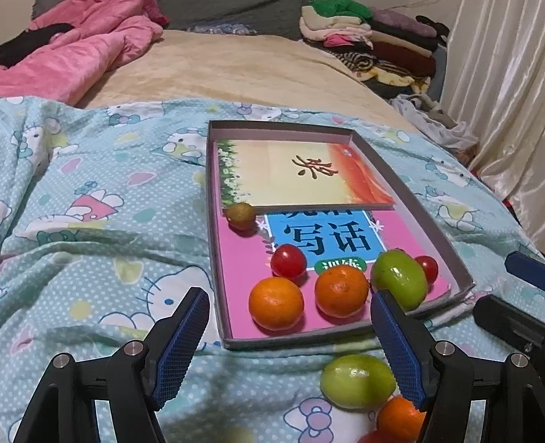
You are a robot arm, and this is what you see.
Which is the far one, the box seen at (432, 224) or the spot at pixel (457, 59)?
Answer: The spot at pixel (457, 59), by depth.
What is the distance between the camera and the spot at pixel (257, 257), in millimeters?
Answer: Looks like 233mm.
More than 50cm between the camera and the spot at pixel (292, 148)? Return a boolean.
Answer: false
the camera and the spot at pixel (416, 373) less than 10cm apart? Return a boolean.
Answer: true
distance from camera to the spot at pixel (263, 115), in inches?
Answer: Around 17.4in.
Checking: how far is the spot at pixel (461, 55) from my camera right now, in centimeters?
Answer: The depth is 120.2cm.
